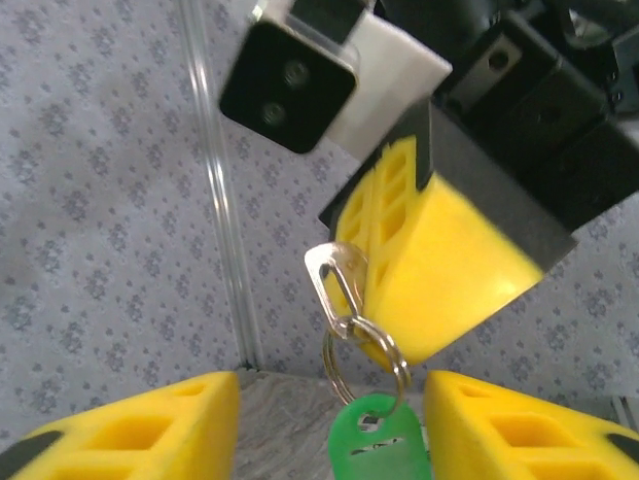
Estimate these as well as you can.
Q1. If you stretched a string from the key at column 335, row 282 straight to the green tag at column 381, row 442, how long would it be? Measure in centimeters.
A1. roughly 3.7 cm

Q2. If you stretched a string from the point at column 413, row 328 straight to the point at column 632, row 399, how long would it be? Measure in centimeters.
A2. roughly 77.6 cm

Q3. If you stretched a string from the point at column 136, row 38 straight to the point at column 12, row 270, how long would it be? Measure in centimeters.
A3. roughly 45.4 cm

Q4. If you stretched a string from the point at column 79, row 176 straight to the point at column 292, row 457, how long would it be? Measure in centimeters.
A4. roughly 55.3 cm

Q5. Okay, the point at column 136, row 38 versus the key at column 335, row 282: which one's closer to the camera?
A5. The key at column 335, row 282.

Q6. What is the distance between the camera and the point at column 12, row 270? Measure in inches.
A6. Somewhere near 21.9 in.

